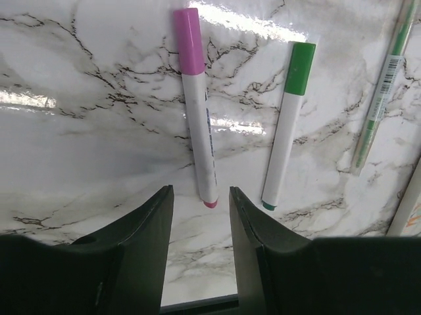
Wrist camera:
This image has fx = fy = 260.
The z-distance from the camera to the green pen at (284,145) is 0.181 meters.
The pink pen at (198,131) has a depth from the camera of 0.159 meters.
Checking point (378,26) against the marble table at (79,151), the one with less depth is the marble table at (79,151).
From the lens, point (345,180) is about 0.237 meters away.
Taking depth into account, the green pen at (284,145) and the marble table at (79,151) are 0.130 meters apart.
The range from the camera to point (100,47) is 0.123 meters.
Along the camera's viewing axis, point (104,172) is 0.153 meters out.
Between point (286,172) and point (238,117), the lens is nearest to point (238,117).
